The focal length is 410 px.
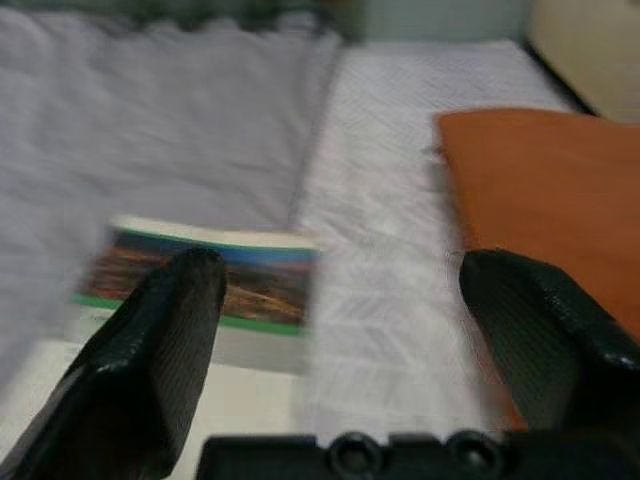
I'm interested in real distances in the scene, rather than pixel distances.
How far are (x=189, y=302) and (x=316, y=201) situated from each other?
0.405 m

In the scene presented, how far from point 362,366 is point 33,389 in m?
0.238

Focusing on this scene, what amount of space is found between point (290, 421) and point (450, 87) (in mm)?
624

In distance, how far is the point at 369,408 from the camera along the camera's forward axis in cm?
29.4

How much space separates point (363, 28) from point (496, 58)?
0.931 feet

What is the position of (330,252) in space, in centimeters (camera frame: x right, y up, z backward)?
(0.9, -1.5, -40.9)

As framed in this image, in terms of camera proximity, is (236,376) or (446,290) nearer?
(236,376)

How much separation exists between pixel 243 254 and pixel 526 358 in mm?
329

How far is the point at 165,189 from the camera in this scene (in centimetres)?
46.2

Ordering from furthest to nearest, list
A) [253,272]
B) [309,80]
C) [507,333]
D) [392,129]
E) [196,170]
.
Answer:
[309,80]
[392,129]
[196,170]
[253,272]
[507,333]

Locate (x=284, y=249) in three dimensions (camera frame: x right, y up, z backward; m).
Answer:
(-0.036, -0.012, -0.390)

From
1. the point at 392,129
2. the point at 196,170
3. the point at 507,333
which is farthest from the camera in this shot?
the point at 392,129

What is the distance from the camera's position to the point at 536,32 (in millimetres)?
767

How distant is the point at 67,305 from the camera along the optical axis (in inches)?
13.00

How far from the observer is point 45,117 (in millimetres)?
586

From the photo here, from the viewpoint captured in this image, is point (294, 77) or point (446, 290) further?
point (294, 77)

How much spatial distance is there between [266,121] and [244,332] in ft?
1.165

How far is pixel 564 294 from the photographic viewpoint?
2.72 inches

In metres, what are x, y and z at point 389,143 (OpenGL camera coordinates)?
(0.096, 0.133, -0.569)

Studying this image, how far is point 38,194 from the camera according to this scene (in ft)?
1.499

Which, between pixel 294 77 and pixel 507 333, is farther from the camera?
pixel 294 77

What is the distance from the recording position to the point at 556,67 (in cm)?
69.2

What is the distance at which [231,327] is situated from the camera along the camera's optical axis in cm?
32.9
